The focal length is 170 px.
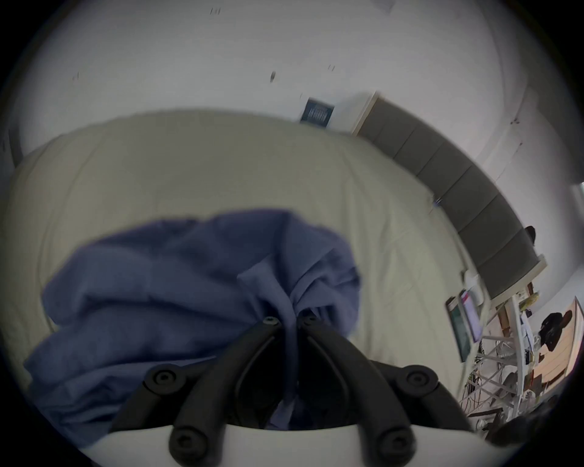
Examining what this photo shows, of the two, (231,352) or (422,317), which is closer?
(231,352)

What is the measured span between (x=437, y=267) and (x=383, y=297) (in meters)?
0.189

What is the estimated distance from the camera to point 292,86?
0.632 m

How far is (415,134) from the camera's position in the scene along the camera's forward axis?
58.5cm

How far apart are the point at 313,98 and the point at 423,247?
87.0 cm

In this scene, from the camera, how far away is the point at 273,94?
0.644 m

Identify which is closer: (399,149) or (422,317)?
(422,317)

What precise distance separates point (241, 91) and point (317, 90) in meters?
0.382

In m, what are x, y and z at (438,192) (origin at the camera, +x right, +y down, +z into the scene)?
(0.630, -0.179, 0.556)

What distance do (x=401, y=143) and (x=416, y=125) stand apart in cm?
12.4

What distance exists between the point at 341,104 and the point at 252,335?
110.3 cm

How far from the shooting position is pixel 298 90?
661 mm

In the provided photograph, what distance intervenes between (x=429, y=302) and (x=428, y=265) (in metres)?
0.076

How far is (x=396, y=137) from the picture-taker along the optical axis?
67.5 centimetres

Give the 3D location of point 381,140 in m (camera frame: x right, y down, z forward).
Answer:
(0.472, -0.494, 0.747)

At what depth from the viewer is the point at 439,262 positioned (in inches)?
10.46

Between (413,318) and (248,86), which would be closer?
(413,318)

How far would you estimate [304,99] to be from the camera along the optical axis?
0.713 m

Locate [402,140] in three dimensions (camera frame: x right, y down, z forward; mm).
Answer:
(536, -454, 650)

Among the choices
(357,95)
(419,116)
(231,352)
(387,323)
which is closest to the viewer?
(231,352)

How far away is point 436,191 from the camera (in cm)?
56.5

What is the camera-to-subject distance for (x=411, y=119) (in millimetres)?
575

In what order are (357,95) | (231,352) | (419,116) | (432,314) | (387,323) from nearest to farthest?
(231,352) < (387,323) < (432,314) < (419,116) < (357,95)
